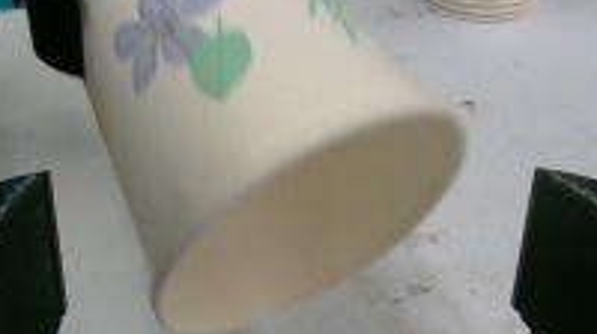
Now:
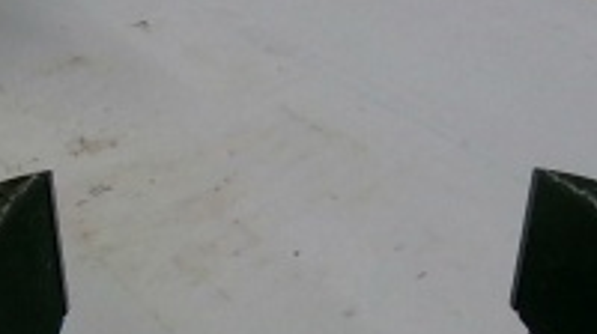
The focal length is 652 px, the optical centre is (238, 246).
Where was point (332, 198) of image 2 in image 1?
out of view
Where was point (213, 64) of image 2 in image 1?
[544, 162]
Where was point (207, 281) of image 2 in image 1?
out of view
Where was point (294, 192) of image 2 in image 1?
out of view
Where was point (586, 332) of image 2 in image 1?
on the gripper
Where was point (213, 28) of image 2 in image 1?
[545, 119]
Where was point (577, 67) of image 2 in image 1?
out of view
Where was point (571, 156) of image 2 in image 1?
out of view
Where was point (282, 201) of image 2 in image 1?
out of view
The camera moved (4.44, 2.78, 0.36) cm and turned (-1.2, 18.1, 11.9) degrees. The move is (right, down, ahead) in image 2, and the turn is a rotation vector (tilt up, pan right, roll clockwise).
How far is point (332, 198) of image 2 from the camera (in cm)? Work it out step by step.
Same point in image 1: out of view, so can't triangulate
Depth by eye ≈ 25.8 cm
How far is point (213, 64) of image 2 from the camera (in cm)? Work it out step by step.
Same point in image 1: (544, 162)
Lens distortion: small
Without the rotation = (544, 162) rotated by (1.2, -18.1, -11.9) degrees = (298, 120)
Parallax in x = 298 − 213 = 85 px
Pixels from centre = 298 − 238 = 60 px
Depth = (focal length × move right − pixels from centre × move ahead) / parallax = (652 × 4.44 − 60 × 0.36) / 85 = (2894.88 − 21.6) / 85 = 2873.28 / 85 = 33.8 cm
